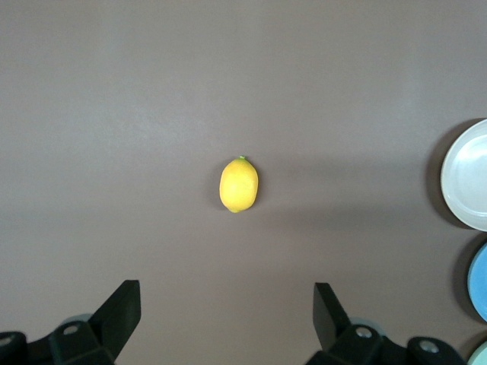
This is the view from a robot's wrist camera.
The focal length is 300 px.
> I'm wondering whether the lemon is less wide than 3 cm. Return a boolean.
False
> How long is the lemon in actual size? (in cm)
9 cm.
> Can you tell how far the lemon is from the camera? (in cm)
46 cm.
